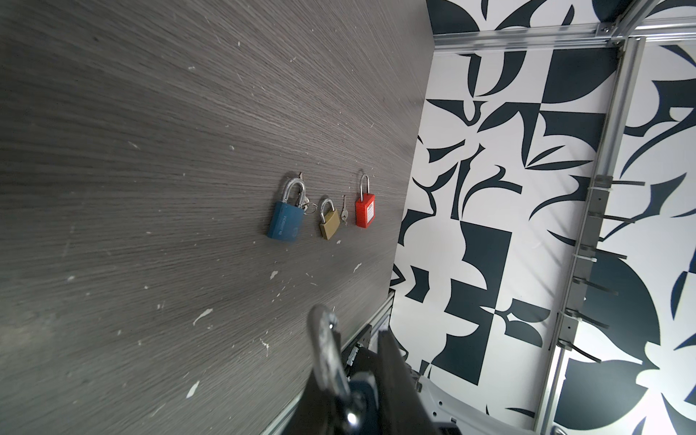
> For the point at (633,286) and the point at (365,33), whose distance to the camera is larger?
point at (633,286)
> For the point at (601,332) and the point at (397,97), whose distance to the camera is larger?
point at (601,332)
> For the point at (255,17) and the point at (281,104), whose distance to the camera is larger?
point at (281,104)
